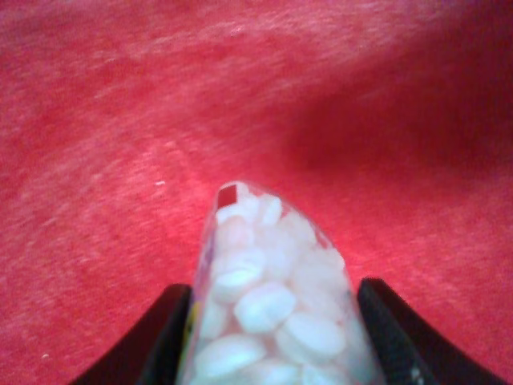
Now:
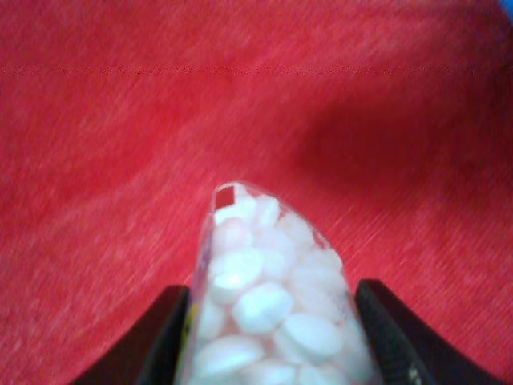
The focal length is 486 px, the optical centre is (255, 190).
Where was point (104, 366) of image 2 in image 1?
on the gripper
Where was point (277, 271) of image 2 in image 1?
moved
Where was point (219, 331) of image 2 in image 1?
moved
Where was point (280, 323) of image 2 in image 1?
moved
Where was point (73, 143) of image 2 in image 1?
out of view
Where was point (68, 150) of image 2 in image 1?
out of view
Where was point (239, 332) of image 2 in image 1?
moved
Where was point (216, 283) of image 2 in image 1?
moved
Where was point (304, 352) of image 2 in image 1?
moved
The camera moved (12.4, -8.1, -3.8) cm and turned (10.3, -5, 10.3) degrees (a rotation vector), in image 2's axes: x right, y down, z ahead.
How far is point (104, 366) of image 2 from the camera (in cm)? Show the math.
Match in image 1: it moves with the camera, so can't triangulate
Estimated depth ≈ 7.7 cm
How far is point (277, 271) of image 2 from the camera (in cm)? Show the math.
Match in image 1: it moved, so can't triangulate
Estimated depth ≈ 9.9 cm
